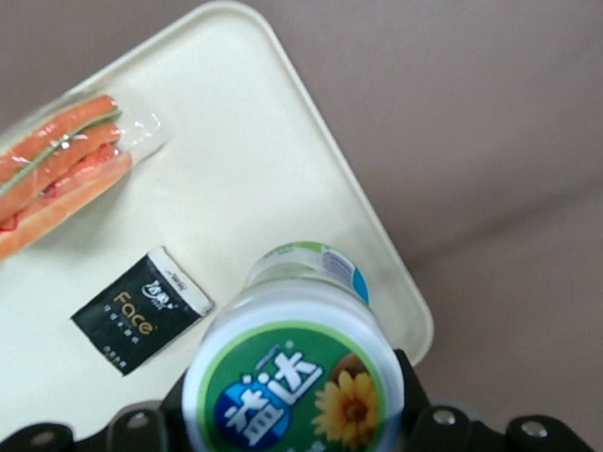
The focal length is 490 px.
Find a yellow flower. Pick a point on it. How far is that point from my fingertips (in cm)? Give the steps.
Where the fingertips would meet: at (306, 367), depth ~ 15.5 cm
Yellow flower: at (346, 404), depth ~ 11.6 cm
Ahead = object depth - fingertip depth = 11.6 - 15.5 = -3.9 cm
Right of the fingertips ~ 1.2 cm
Down from the fingertips ~ -0.4 cm
Distance = sqrt(ahead**2 + right**2 + down**2) = sqrt((-3.9)**2 + 1.2**2 + (-0.4)**2) = 4.1 cm
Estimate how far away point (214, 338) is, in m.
0.117
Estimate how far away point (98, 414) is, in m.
0.358
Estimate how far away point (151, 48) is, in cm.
30.4
